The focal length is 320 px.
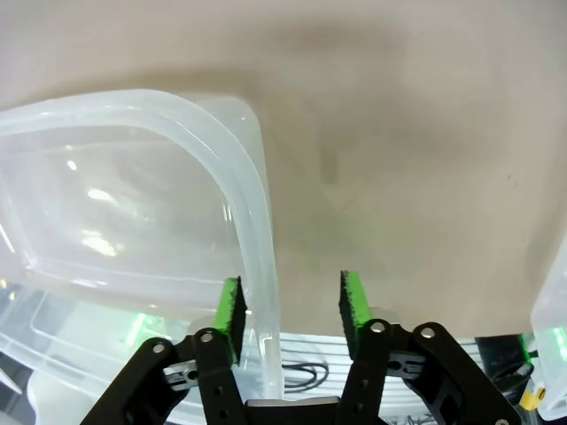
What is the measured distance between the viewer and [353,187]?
18.0 cm

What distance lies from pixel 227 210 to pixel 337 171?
2.83 inches

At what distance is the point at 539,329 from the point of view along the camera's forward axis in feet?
0.743

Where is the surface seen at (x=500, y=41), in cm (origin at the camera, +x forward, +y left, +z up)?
(12.0, -11.2, 9.2)

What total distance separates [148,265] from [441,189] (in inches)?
8.29

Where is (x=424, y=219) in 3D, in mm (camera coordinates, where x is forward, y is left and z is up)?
(184, -86, 0)

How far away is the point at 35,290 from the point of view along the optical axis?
0.269m

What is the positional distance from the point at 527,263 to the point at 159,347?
0.242m

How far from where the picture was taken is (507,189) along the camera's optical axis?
0.164 metres

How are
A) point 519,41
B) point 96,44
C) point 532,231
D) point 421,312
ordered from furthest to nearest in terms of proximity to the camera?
point 421,312 → point 532,231 → point 96,44 → point 519,41

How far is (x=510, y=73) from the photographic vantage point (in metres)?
0.128

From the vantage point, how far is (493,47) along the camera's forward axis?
12.3cm

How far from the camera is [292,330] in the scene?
25.6 cm

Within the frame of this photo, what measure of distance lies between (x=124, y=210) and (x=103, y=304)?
10.7 cm

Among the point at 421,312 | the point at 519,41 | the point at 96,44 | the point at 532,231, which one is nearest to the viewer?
the point at 519,41

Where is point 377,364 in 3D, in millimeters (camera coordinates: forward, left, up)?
(86, -28, -43)

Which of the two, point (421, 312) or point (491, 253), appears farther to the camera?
point (421, 312)

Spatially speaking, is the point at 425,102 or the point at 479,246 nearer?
the point at 425,102

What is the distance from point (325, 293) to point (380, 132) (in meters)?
0.122

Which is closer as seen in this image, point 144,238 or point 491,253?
point 491,253

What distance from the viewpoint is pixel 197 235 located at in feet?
0.697

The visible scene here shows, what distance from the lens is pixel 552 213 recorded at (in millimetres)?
166

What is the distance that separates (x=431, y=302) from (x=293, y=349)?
0.337m
